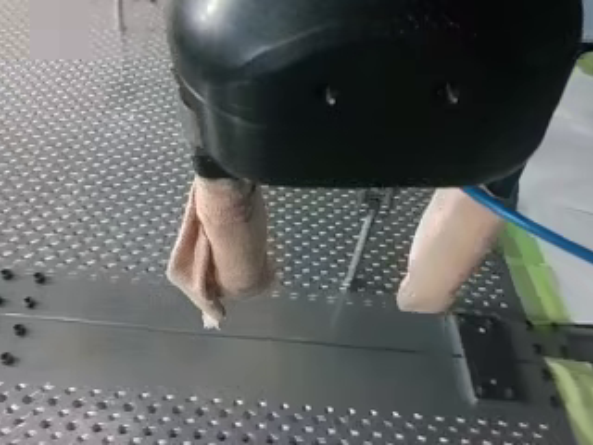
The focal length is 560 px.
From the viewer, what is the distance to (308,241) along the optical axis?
2.092 ft

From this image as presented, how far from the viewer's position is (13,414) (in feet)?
1.481

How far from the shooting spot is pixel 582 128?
3.111ft

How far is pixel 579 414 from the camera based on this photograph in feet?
1.719

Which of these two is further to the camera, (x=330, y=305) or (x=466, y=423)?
(x=330, y=305)

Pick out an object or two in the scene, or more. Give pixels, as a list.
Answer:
- cable (580, 251)

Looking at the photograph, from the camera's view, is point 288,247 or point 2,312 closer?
point 2,312

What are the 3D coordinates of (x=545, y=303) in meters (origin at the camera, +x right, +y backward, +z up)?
(0.278, -0.621, -0.090)

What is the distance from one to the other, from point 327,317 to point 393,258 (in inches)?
4.77

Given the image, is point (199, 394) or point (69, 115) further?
point (69, 115)

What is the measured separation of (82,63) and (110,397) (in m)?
0.542

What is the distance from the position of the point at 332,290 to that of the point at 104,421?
0.252 m

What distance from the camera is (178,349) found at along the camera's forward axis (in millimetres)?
514

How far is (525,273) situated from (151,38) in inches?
26.22

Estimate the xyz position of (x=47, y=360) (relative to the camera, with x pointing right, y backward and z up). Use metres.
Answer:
(-0.215, -0.489, -0.119)

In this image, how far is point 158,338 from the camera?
20.47 inches

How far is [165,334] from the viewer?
0.524 m

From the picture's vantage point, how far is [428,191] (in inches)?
28.94
